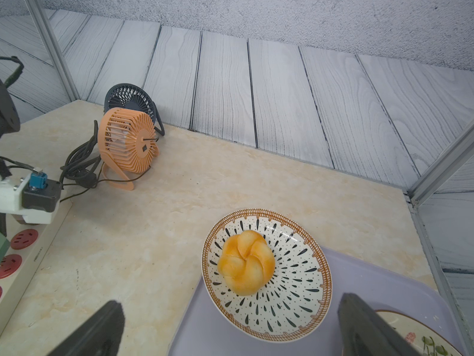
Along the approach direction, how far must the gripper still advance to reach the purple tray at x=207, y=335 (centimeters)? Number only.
9.9
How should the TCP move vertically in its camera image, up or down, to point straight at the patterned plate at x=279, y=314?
down
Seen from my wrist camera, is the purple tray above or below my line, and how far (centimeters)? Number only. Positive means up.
-20.0
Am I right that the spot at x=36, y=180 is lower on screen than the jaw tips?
no
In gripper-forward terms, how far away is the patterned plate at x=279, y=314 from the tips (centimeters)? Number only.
12.0
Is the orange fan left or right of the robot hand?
left
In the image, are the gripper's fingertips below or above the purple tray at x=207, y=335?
above
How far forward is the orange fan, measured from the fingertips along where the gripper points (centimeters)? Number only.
33.9
